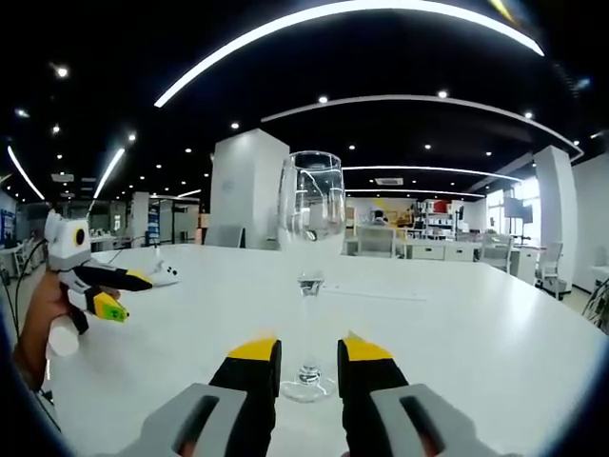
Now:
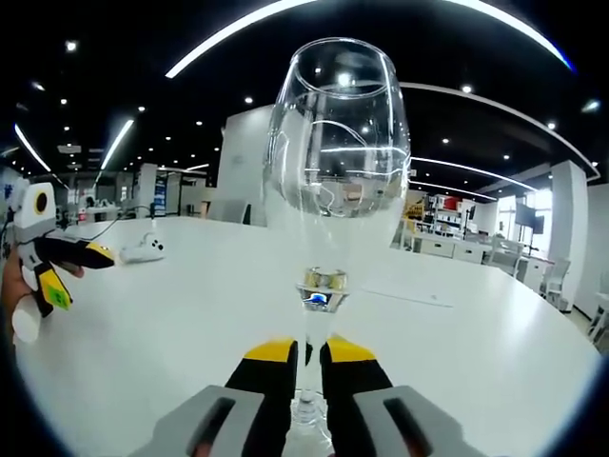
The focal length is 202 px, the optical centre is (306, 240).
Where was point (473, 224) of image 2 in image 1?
[464, 223]
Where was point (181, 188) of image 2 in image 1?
[173, 215]
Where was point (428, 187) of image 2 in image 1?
[416, 193]
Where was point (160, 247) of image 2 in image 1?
[174, 272]
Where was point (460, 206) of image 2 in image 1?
[449, 207]
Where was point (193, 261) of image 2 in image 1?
[204, 283]
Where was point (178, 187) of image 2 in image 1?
[171, 214]
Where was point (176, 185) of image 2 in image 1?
[168, 212]
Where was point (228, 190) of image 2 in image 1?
[222, 216]
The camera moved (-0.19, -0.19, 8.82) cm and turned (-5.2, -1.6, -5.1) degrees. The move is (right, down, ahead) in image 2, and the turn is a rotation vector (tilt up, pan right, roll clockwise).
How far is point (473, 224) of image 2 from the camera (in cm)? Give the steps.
In image 1: (464, 223)
Lens distortion: too large to triangulate
Estimated depth ≈ 453.5 cm
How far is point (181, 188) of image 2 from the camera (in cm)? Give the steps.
In image 1: (173, 215)
Lens distortion: too large to triangulate
Estimated depth ≈ 601.4 cm
